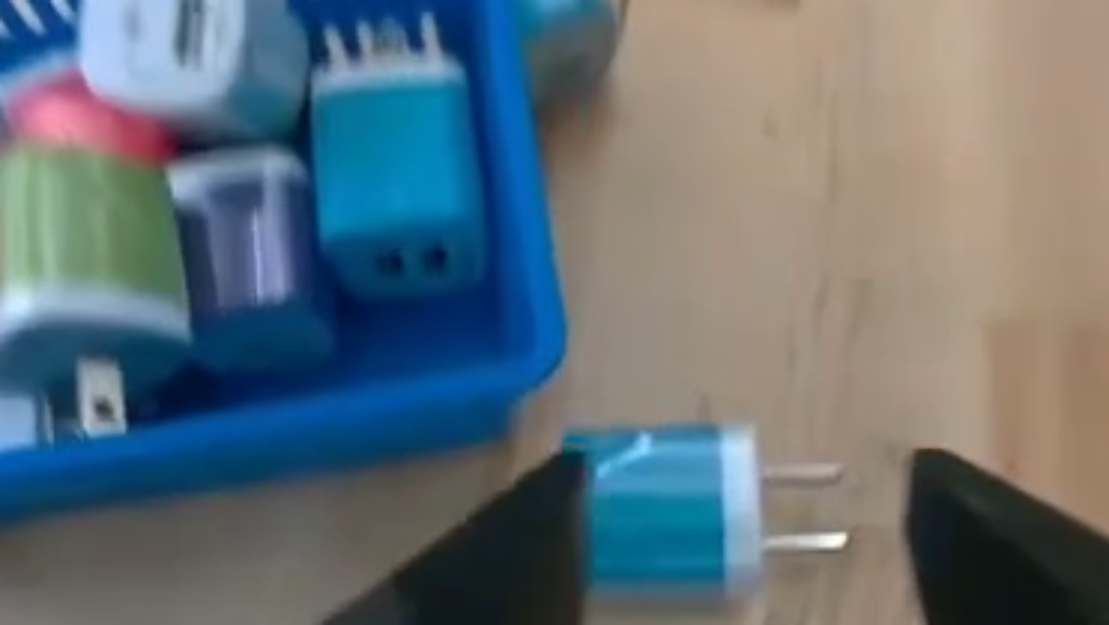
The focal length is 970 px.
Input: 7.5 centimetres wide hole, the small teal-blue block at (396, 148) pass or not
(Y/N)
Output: Y
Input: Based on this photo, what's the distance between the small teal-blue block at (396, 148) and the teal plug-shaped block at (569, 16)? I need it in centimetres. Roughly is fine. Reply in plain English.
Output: Around 5 centimetres.
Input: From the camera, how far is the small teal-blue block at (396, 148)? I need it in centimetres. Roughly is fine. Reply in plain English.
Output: Roughly 19 centimetres from the viewpoint.
